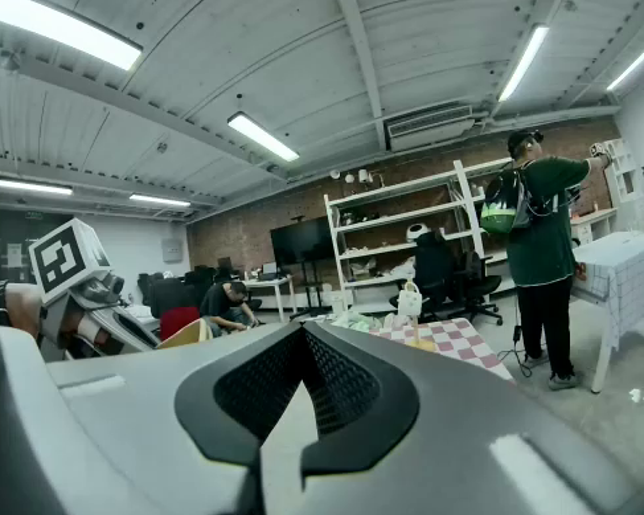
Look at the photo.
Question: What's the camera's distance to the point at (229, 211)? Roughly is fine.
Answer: approximately 4.5 meters

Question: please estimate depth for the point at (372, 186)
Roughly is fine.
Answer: approximately 3.0 meters

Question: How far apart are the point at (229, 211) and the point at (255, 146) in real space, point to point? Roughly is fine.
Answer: approximately 2.4 meters

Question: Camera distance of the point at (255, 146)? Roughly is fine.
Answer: approximately 2.6 meters

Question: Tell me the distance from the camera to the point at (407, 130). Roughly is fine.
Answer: approximately 2.4 meters

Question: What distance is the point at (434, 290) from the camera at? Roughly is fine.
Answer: approximately 2.0 meters

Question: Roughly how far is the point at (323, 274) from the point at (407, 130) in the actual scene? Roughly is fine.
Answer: approximately 2.8 meters

